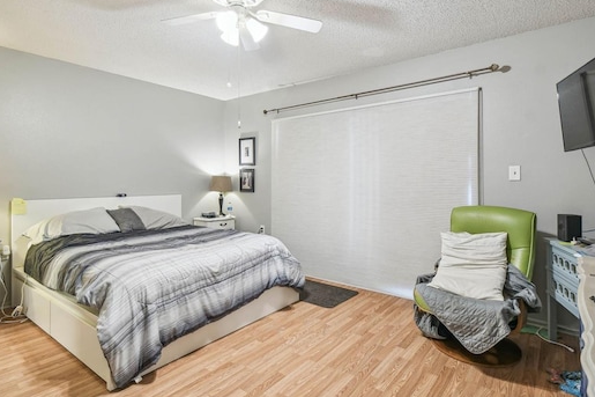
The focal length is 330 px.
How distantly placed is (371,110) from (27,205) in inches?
142

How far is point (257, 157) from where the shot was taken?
476 centimetres

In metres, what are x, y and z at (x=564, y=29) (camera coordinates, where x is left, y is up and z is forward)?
(-2.13, 1.34, 2.41)

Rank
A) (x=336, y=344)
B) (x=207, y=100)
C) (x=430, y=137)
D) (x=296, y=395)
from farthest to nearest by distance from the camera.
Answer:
(x=207, y=100) > (x=430, y=137) > (x=336, y=344) > (x=296, y=395)

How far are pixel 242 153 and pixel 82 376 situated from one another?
3.31 metres

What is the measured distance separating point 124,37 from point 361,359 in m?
3.25

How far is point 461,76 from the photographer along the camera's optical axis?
294 centimetres

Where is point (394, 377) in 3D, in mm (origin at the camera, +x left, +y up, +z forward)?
(-614, -1119, 2075)

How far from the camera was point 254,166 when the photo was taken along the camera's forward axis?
4808 millimetres

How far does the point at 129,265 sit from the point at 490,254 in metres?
2.57

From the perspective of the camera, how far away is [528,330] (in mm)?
2583

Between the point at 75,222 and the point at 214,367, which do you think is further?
the point at 75,222

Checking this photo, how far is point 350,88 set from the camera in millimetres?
3736

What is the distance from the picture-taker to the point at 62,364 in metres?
2.37

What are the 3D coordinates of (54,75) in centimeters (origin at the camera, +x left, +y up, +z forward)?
(250, 128, 352)

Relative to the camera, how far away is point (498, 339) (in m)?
1.96

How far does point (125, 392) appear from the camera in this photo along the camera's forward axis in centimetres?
203

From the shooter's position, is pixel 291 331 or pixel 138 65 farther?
pixel 138 65

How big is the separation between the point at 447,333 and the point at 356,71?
2.80 meters

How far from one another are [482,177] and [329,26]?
1885 millimetres

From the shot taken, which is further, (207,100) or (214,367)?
(207,100)

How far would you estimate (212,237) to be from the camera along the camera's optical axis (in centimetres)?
322

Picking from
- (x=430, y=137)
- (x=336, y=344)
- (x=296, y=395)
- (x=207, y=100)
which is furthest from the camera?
(x=207, y=100)
